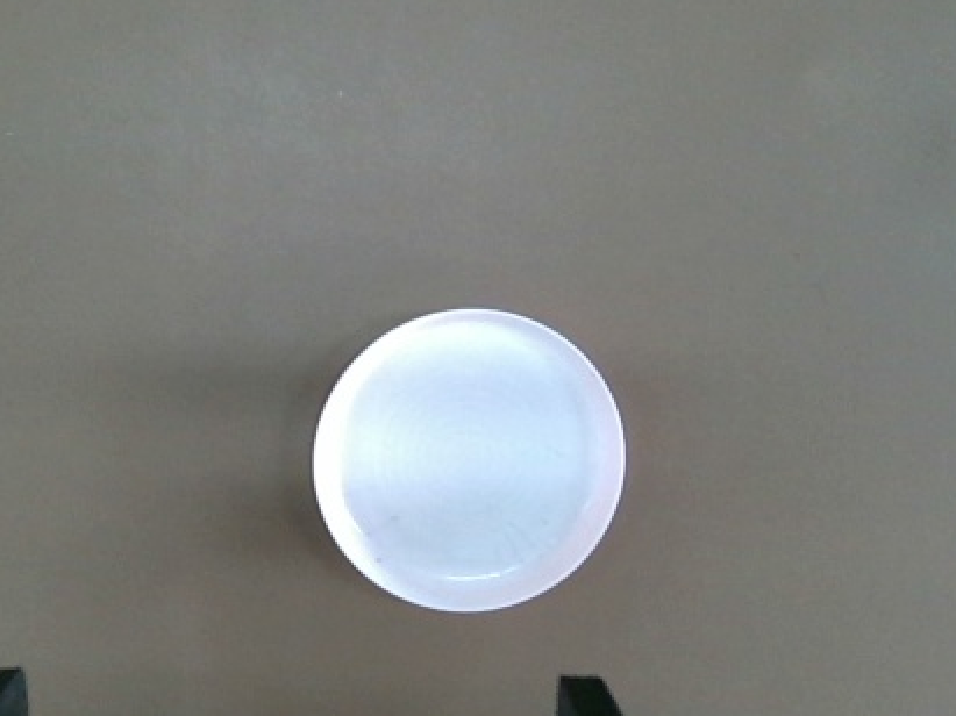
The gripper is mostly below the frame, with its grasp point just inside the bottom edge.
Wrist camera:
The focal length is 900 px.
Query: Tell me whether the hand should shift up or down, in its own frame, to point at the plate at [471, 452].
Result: down
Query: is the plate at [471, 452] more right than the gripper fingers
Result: yes
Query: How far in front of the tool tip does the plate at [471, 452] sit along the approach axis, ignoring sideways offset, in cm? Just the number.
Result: 38.4
